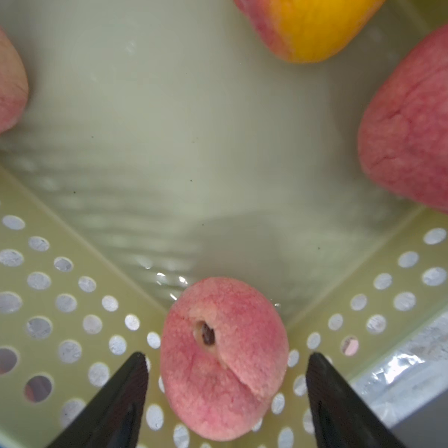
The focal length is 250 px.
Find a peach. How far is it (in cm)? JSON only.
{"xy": [223, 346], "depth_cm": 10.7}
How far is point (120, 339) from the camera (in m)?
0.132
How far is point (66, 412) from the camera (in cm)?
10.1
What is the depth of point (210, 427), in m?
0.104
